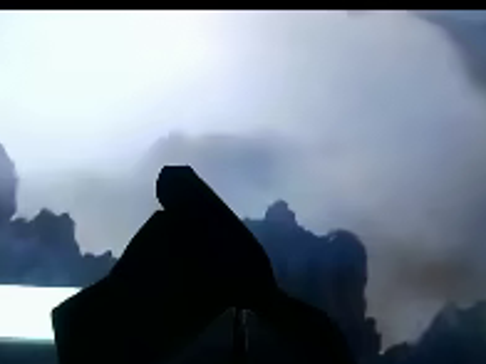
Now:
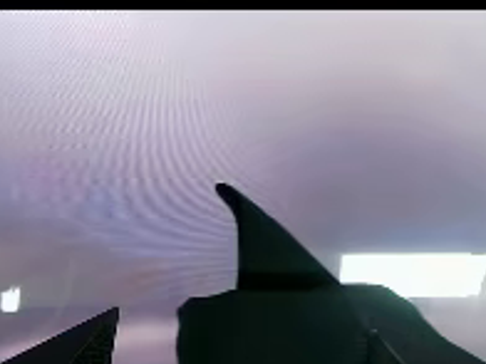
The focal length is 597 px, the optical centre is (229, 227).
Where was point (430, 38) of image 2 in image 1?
out of view
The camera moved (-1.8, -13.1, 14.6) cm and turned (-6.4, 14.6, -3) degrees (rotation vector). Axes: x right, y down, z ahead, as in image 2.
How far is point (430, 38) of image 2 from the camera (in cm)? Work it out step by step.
In image 1: out of view, so can't triangulate
Depth by eye ≈ 37.0 cm
